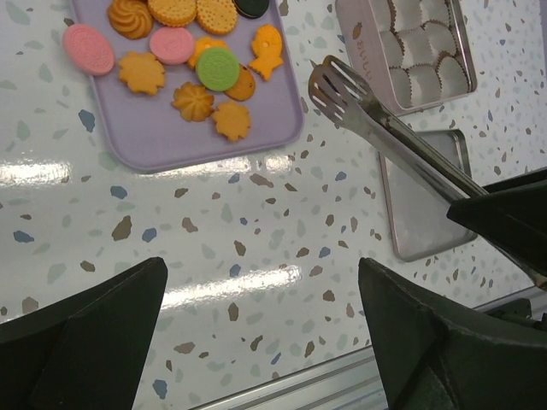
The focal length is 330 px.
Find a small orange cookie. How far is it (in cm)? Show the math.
Pixel: (143, 73)
Opposite edges: (119, 73), (164, 73)
Span in the image = 164 − 119 = 45 px
Real span ≈ 4.2 cm
Distance from the camera = focal length × real span / span in the image = 330 × 4.2 / 45 = 30.8 cm
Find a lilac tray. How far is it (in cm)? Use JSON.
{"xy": [149, 136], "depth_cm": 33.7}
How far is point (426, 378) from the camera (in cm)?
8.2
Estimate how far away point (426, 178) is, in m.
0.25
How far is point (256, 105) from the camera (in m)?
0.39
